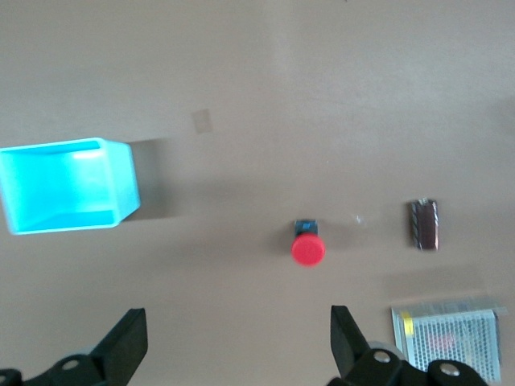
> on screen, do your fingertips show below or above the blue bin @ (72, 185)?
below
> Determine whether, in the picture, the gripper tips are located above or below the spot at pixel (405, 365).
above
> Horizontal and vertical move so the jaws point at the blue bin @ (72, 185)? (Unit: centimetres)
left by 26.4, up by 5.3
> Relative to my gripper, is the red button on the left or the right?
right
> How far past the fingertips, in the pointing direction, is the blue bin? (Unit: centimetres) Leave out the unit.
29.4
